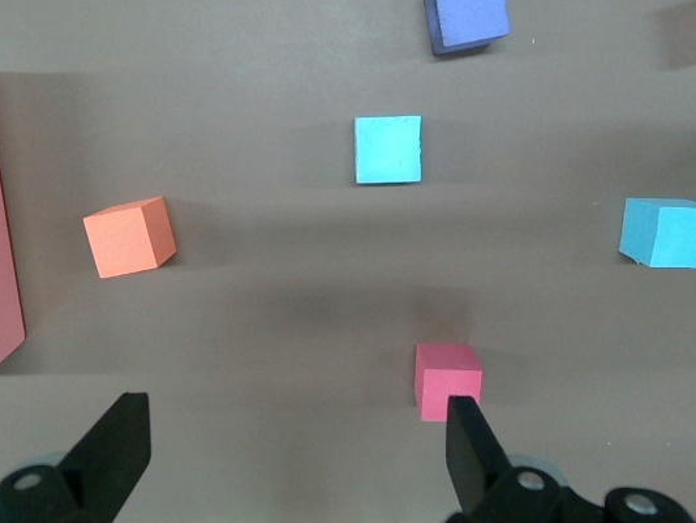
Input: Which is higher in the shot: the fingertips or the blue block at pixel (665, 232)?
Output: The blue block at pixel (665, 232).
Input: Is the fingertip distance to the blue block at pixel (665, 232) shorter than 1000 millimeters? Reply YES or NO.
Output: YES.
